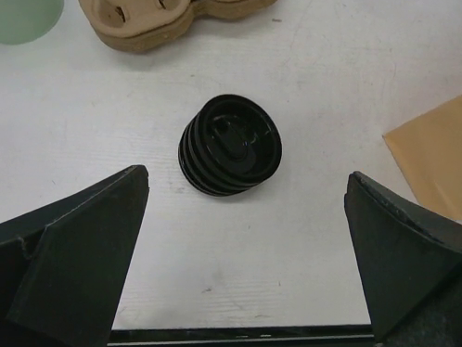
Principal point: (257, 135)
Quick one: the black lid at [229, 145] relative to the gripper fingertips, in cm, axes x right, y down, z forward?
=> -2.2, -0.8, 19.6
